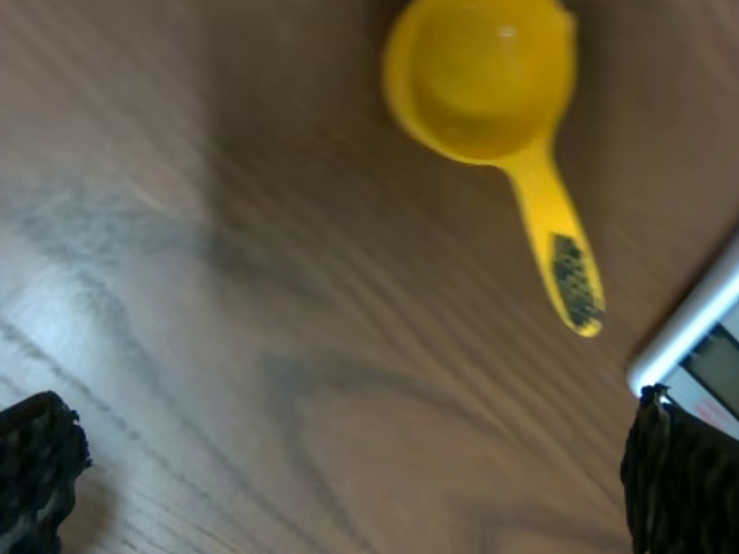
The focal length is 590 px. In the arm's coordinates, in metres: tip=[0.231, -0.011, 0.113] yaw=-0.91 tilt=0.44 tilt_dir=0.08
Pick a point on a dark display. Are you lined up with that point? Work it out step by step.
Dark display: pixel (721, 366)
Where the gripper would land: (272, 291)
Gap right in the image: about 0.187 m
Gap up in the image: about -0.036 m
Image right, in the arm's axes = (cos(yaw), sin(yaw)) = (cos(-0.91), sin(-0.91)) = (0.614, -0.790)
Image up, in the arm's axes = (-sin(yaw), cos(yaw)) = (0.790, 0.614)
Move = gap right * image right + gap up * image up = 0.187 * (0.614, -0.790) + (-0.036) * (0.790, 0.614) = (0.086, -0.170) m
Target = tip + move = (0.231, -0.011) + (0.086, -0.170) = (0.317, -0.181) m
Length of the move = sqrt(0.086^2 + (-0.170)^2) = 0.191 m
Lined up (within 0.02 m)? 0.191 >= 0.02, so no
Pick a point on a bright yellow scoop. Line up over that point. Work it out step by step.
Bright yellow scoop: pixel (479, 51)
Where the gripper would land: (272, 291)
Gap right in the image: about 0.075 m
Gap up in the image: about 0.089 m
Image right, in the arm's axes = (cos(yaw), sin(yaw)) = (cos(-0.91), sin(-0.91)) = (0.614, -0.790)
Image up, in the arm's axes = (-sin(yaw), cos(yaw)) = (0.790, 0.614)
Move = gap right * image right + gap up * image up = 0.075 * (0.614, -0.790) + 0.089 * (0.790, 0.614) = (0.116, -0.005) m
Target = tip + move = (0.231, -0.011) + (0.116, -0.005) = (0.347, -0.016) m
Length of the move = sqrt(0.116^2 + (-0.005)^2) = 0.116 m
Lined up before moving (within 0.02 m)? 0.116 >= 0.02, so no
